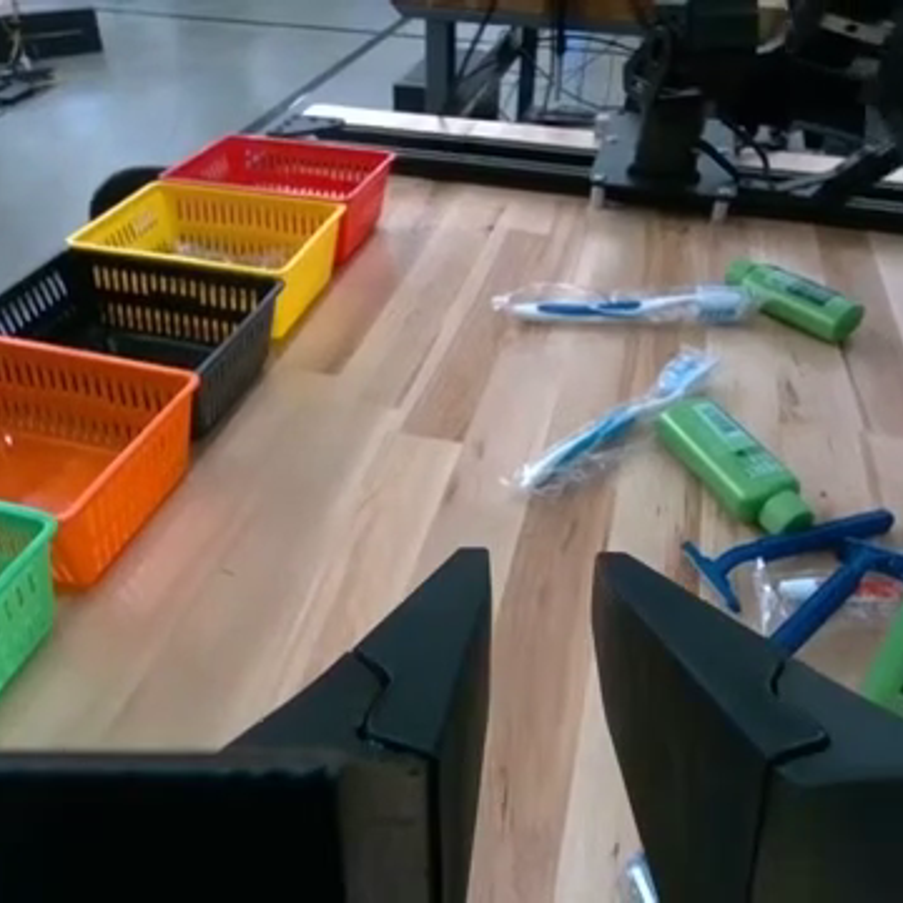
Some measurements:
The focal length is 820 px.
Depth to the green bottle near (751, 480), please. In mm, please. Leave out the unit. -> 405
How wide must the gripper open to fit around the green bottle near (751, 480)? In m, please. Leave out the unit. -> 0.036
